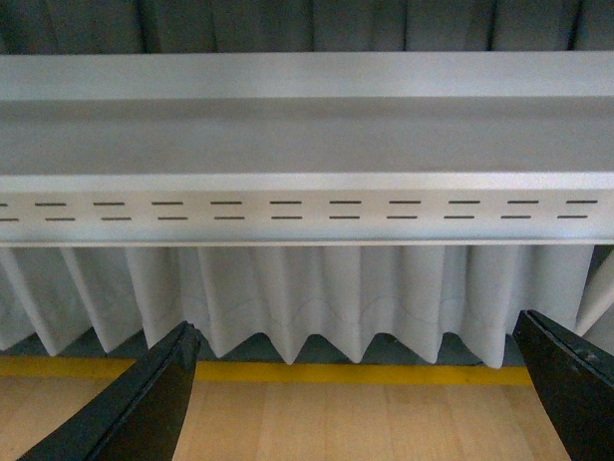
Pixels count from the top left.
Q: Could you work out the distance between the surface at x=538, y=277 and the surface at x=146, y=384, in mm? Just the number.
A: 782
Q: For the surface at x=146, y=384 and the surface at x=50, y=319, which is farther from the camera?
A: surface at x=50, y=319
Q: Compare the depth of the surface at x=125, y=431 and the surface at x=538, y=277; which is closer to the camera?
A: surface at x=125, y=431
